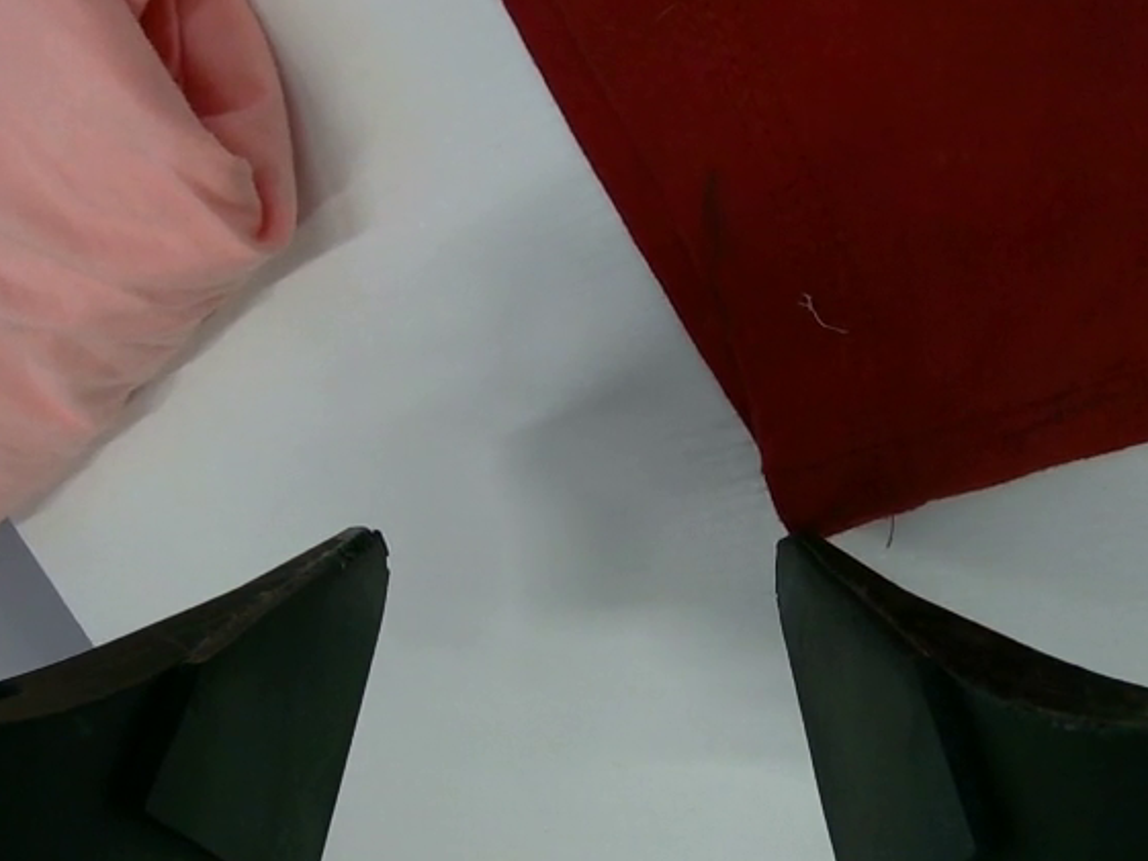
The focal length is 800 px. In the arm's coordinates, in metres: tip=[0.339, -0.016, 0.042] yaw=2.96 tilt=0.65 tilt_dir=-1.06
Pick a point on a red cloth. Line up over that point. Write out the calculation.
Red cloth: at (975, 160)
Where the gripper would land: (633, 483)
Offset right in the image ≈ 0.058 m
Offset up in the image ≈ 0.068 m
Image right, in the arm's axes = (cos(yaw), sin(yaw)) = (cos(2.96), sin(2.96)) = (-0.984, 0.181)
Image up, in the arm's axes = (-sin(yaw), cos(yaw)) = (-0.181, -0.984)
Move = offset right * image right + offset up * image up = 0.058 * (-0.984, 0.181) + 0.068 * (-0.181, -0.984) = (-0.069, -0.056) m
New position = tip + move = (0.339, -0.016) + (-0.069, -0.056) = (0.270, -0.072) m
Distance to move = sqrt((-0.069)^2 + (-0.056)^2) = 0.089 m
Lined up already (within 0.02 m)? 0.089 >= 0.02, so no
